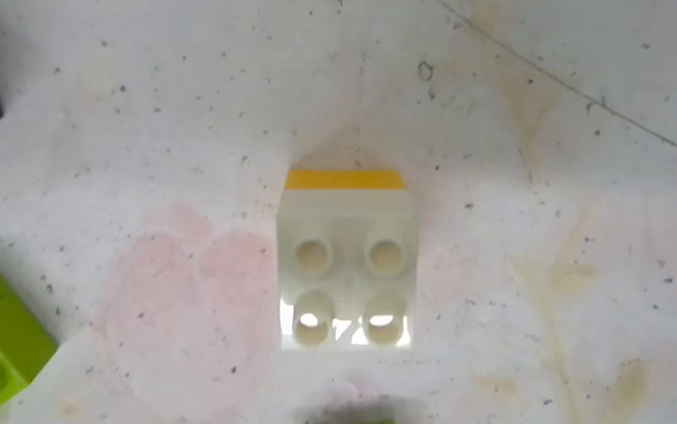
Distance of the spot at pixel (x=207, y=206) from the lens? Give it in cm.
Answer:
Roughly 16.5 cm.
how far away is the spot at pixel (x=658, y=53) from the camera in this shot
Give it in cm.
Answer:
It's 15.7 cm away.
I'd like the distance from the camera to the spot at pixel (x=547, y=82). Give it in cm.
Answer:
Somewhere near 15.8 cm.
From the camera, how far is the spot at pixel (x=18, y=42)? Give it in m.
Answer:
The depth is 0.151 m.
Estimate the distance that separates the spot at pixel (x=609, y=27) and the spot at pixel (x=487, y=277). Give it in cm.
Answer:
About 7.4 cm, straight-line.
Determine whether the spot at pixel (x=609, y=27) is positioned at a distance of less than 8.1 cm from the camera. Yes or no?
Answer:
No.
